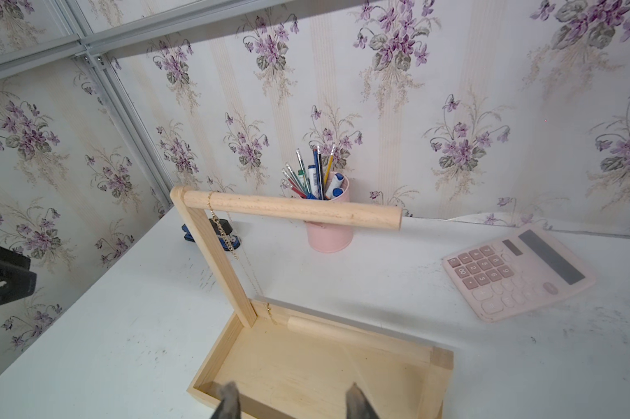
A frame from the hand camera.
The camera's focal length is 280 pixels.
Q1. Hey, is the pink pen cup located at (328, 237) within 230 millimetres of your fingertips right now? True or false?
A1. false

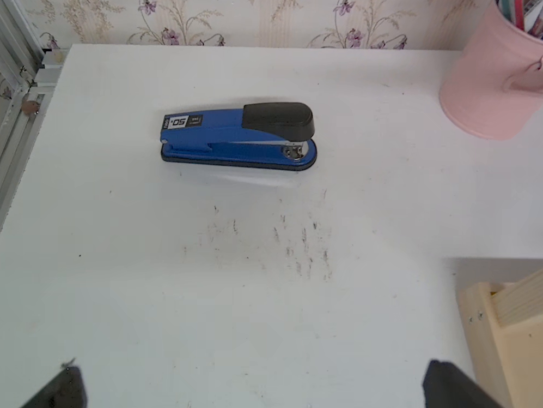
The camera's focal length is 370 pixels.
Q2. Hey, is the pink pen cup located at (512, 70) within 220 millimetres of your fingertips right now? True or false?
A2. false

